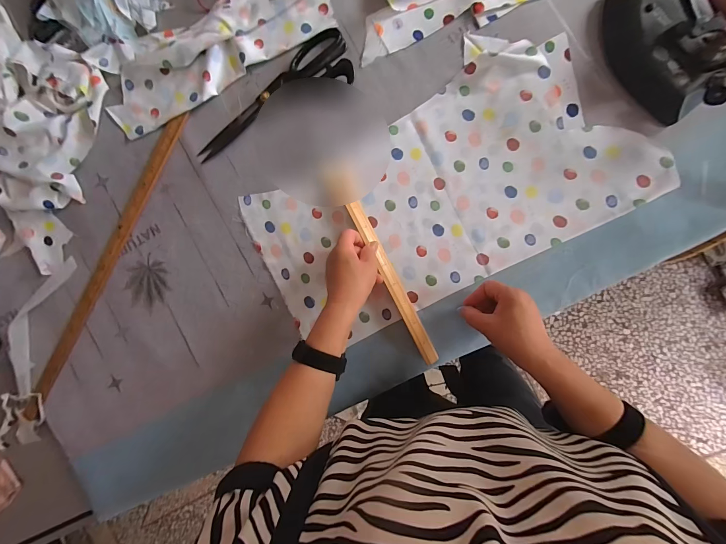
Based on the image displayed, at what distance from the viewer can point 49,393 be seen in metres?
0.601

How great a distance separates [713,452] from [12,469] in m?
2.222

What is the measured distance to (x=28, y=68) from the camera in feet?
1.933

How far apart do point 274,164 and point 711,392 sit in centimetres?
181.3

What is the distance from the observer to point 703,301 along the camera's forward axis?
48.32 inches

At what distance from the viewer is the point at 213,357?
55.5cm

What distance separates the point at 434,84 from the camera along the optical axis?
1.612 ft

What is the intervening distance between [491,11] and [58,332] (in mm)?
935

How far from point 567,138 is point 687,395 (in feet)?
4.725

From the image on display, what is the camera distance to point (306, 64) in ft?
1.684

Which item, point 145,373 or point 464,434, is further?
point 145,373

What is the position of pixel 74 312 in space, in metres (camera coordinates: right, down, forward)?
(-0.538, 0.076, 0.588)

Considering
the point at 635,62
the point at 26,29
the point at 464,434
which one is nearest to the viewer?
the point at 464,434

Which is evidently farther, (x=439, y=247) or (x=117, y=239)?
(x=117, y=239)

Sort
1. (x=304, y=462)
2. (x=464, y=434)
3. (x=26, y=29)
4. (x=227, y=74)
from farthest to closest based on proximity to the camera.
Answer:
(x=26, y=29)
(x=227, y=74)
(x=304, y=462)
(x=464, y=434)

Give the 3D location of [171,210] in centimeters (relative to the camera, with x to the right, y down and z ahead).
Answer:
(-33.8, -10.9, 55.6)

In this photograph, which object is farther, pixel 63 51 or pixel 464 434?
pixel 63 51

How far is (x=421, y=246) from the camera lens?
49.7cm

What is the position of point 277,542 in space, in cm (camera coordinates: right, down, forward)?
(-6.9, 21.8, 25.3)

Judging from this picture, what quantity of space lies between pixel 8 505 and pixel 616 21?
138.6 centimetres

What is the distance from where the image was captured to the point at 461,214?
0.487 metres

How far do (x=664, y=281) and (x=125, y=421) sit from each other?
176.5cm

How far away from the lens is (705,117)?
432mm
